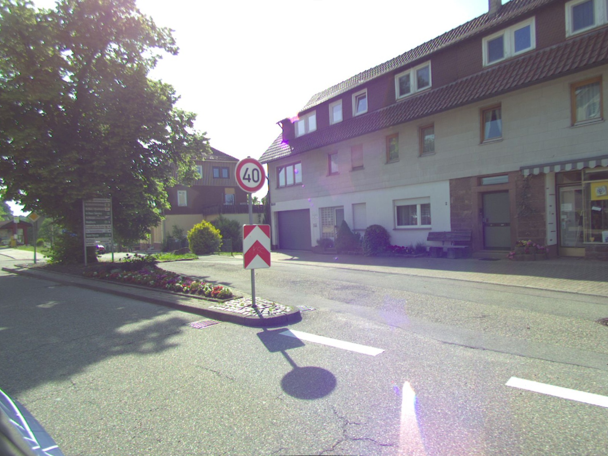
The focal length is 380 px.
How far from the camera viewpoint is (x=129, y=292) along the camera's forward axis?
9426 mm

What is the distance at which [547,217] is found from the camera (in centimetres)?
1153

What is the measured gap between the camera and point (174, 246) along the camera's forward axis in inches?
1422

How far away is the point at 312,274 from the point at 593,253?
329 inches

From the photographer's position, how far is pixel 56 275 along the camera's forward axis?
45.9 feet

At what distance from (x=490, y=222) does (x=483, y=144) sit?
2.69 meters

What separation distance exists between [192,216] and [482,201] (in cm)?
3800

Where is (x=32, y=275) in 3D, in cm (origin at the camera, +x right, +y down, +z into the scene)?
(-1031, 175, 1493)

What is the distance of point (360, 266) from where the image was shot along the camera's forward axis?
46.5 feet

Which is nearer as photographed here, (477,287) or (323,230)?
(477,287)

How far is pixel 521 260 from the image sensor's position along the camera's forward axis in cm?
1164

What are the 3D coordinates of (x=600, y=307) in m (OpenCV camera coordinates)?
(4.85, 1.26, 6.00)

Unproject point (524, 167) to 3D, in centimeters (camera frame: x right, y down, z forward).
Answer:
(715, -192, 1197)

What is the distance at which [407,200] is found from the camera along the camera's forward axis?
16011mm

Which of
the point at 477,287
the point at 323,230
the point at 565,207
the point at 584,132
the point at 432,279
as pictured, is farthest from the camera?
the point at 323,230

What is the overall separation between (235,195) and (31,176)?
33437mm

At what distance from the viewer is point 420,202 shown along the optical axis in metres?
15.4

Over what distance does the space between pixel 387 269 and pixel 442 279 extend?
9.21 feet

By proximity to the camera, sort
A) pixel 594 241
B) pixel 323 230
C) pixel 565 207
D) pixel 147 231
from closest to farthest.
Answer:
pixel 565 207, pixel 594 241, pixel 147 231, pixel 323 230

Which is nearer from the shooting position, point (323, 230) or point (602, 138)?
point (602, 138)

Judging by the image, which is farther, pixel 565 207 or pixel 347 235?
pixel 347 235

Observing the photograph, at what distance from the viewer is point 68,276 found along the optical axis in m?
13.5

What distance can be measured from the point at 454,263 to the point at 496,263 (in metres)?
1.35
